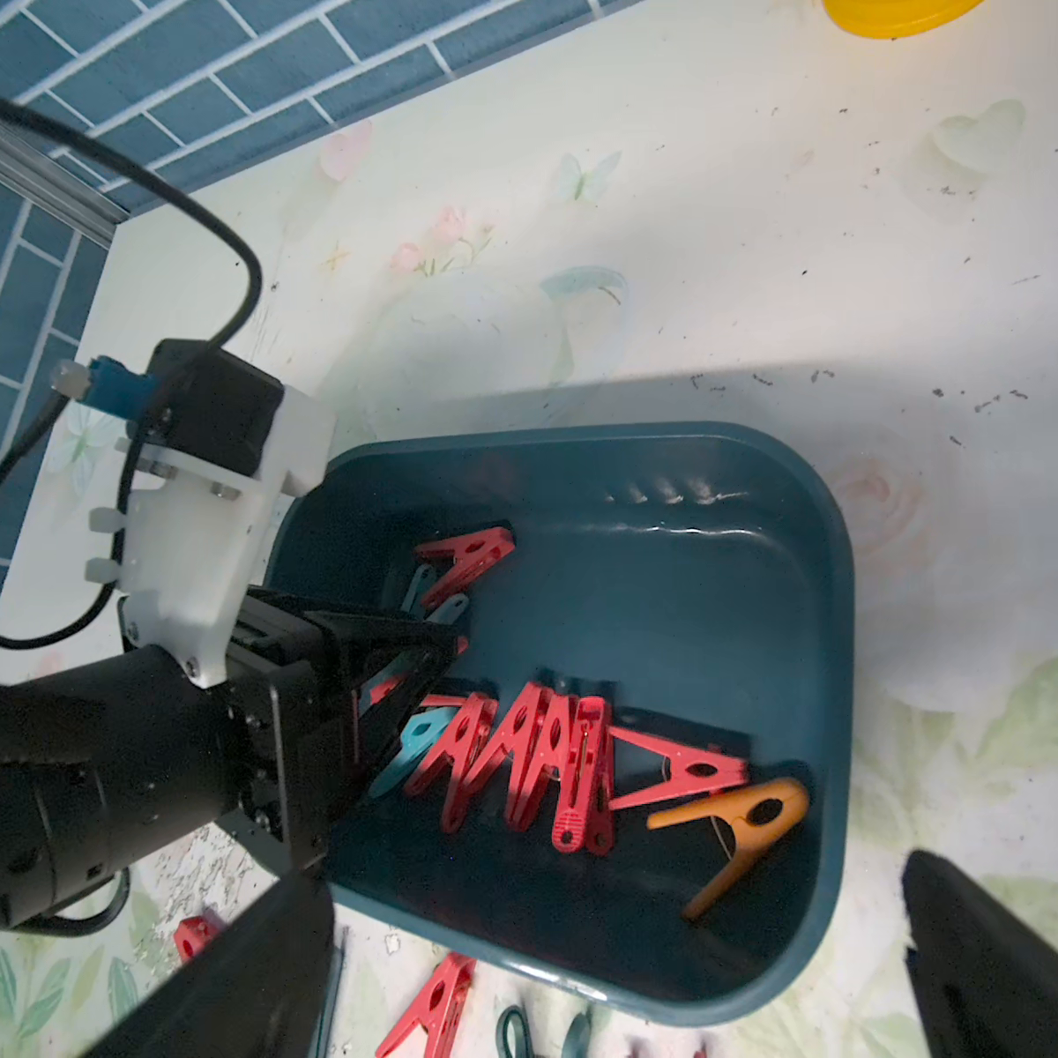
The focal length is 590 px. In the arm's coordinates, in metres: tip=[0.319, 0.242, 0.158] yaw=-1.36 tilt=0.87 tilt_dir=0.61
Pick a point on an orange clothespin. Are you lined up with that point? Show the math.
Orange clothespin: pixel (730, 806)
Spot straight below the gripper: (760, 820)
Gap right in the image ≈ -0.009 m
Gap up in the image ≈ 0.004 m
Image right, in the arm's axes = (cos(yaw), sin(yaw)) = (cos(-1.36), sin(-1.36)) = (0.209, -0.978)
Image up, in the arm's axes = (-sin(yaw), cos(yaw)) = (0.978, 0.209)
Move = gap right × image right + gap up × image up = -0.009 × (0.209, -0.978) + 0.004 × (0.978, 0.209) = (0.002, 0.010) m
Goal = tip + move = (0.319, 0.242) + (0.002, 0.010) = (0.321, 0.252) m
Distance to move = √(0.002² + 0.010²) = 0.010 m
Lined up (within 0.02 m)? 0.010 < 0.02, so yes
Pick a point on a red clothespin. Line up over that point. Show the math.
Red clothespin: pixel (436, 1008)
Spot straight below the gripper: (760, 820)
Gap right in the image ≈ -0.137 m
Gap up in the image ≈ -0.073 m
Image right, in the arm's axes = (cos(yaw), sin(yaw)) = (cos(-1.36), sin(-1.36)) = (0.209, -0.978)
Image up, in the arm's axes = (-sin(yaw), cos(yaw)) = (0.978, 0.209)
Move = gap right × image right + gap up × image up = -0.137 × (0.209, -0.978) + (-0.073) × (0.978, 0.209) = (-0.100, 0.119) m
Goal = tip + move = (0.319, 0.242) + (-0.100, 0.119) = (0.219, 0.361) m
Distance to move = √((-0.100)² + 0.119²) = 0.155 m
Lined up to begin with (within 0.02 m)? 0.155 ≥ 0.02, so no
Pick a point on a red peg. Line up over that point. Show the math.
Red peg: pixel (478, 548)
Spot straight below the gripper: (760, 820)
Gap right in the image ≈ -0.129 m
Gap up in the image ≈ 0.110 m
Image right, in the arm's axes = (cos(yaw), sin(yaw)) = (cos(-1.36), sin(-1.36)) = (0.209, -0.978)
Image up, in the arm's axes = (-sin(yaw), cos(yaw)) = (0.978, 0.209)
Move = gap right × image right + gap up × image up = -0.129 × (0.209, -0.978) + 0.110 × (0.978, 0.209) = (0.081, 0.149) m
Goal = tip + move = (0.319, 0.242) + (0.081, 0.149) = (0.400, 0.391) m
Distance to move = √(0.081² + 0.149²) = 0.170 m
Lined up to begin with (within 0.02 m)? 0.170 ≥ 0.02, so no
